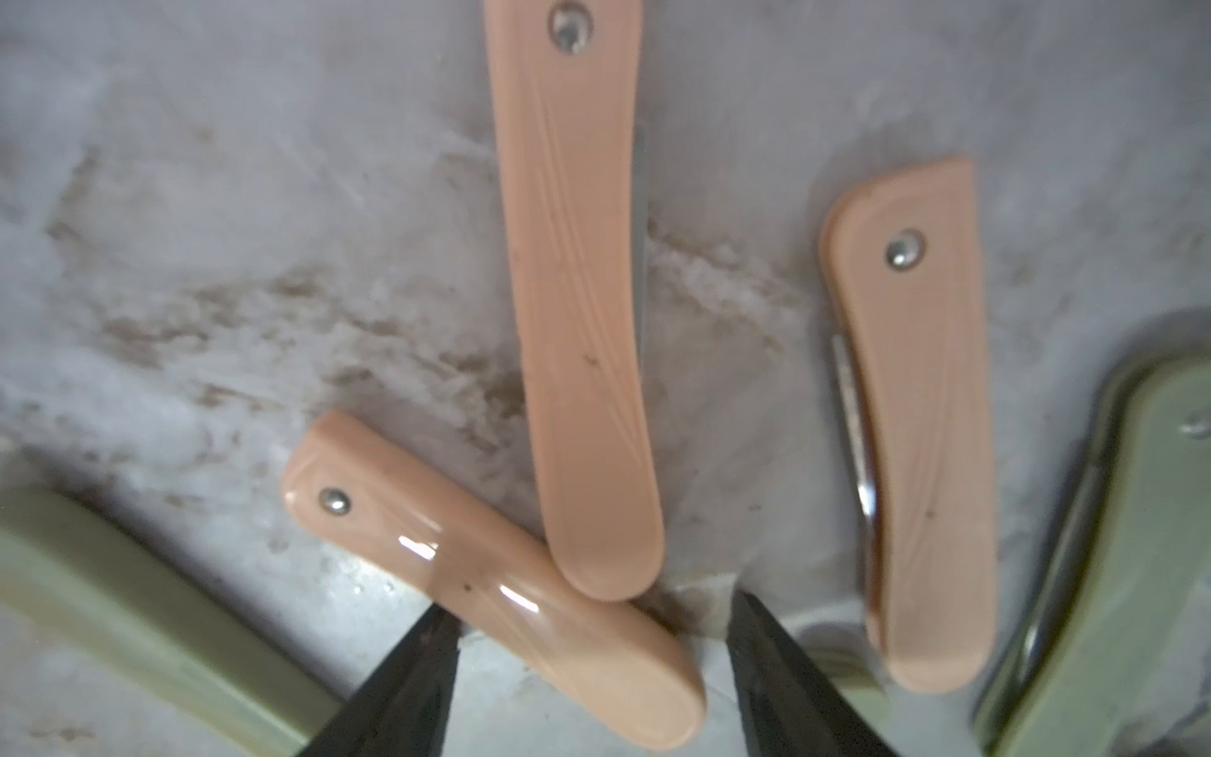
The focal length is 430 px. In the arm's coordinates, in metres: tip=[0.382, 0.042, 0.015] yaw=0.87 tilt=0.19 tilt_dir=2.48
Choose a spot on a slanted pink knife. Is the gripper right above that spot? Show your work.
Slanted pink knife: at (492, 584)
Going straight down, the gripper lands at: (600, 620)
Gap right in the image ≈ -0.021 m
Gap up in the image ≈ 0.016 m
Image right, in the arm's axes = (cos(yaw), sin(yaw)) = (cos(0.87), sin(0.87)) = (0.645, 0.764)
Image up, in the arm's axes = (-sin(yaw), cos(yaw)) = (-0.764, 0.645)
Move = gap right × image right + gap up × image up = -0.021 × (0.645, 0.764) + 0.016 × (-0.764, 0.645) = (-0.026, -0.006) m
New position = tip + move = (0.382, 0.042) + (-0.026, -0.006) = (0.356, 0.036) m
Distance to move = √((-0.026)² + (-0.006)²) = 0.027 m
Lined up (within 0.02 m)? 0.027 ≥ 0.02, so no
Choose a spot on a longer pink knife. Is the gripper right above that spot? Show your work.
Longer pink knife: at (576, 327)
Going straight down, the gripper lands at: (600, 620)
Gap right in the image ≈ -0.004 m
Gap up in the image ≈ 0.063 m
Image right, in the arm's axes = (cos(yaw), sin(yaw)) = (cos(0.87), sin(0.87)) = (0.645, 0.764)
Image up, in the arm's axes = (-sin(yaw), cos(yaw)) = (-0.764, 0.645)
Move = gap right × image right + gap up × image up = -0.004 × (0.645, 0.764) + 0.063 × (-0.764, 0.645) = (-0.051, 0.038) m
New position = tip + move = (0.382, 0.042) + (-0.051, 0.038) = (0.331, 0.080) m
Distance to move = √((-0.051)² + 0.038²) = 0.064 m
Lined up (within 0.02 m)? 0.064 ≥ 0.02, so no
